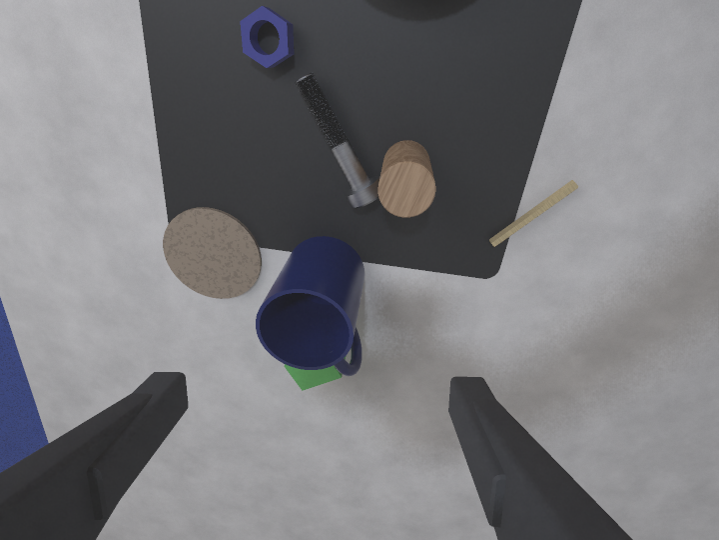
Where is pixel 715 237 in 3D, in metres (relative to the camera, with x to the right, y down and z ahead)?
(0.287, -0.026, 0.326)

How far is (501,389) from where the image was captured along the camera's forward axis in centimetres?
42.2

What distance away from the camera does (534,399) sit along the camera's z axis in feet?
1.39

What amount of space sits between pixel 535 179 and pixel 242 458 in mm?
471

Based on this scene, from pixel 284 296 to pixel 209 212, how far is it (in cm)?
9.9

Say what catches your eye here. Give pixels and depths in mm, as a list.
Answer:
- bolt (340, 146): 299 mm
- mug (313, 318): 366 mm
- nut (252, 37): 281 mm
- cylinder (406, 180): 256 mm
- coaster (212, 252): 374 mm

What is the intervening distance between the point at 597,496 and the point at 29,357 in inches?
27.21

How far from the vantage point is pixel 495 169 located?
0.32 m

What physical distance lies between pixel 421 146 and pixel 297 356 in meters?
0.19

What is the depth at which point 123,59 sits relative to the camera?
308mm

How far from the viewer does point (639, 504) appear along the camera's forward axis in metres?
0.48

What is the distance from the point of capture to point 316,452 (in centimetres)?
49.8

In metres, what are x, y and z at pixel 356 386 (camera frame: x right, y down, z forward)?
(-0.004, 0.127, 0.441)

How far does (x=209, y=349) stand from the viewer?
0.44 meters

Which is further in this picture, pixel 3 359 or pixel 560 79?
pixel 3 359

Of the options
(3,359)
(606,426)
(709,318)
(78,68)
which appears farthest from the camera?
(3,359)

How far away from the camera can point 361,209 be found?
0.34m

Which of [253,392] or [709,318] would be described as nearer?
[709,318]
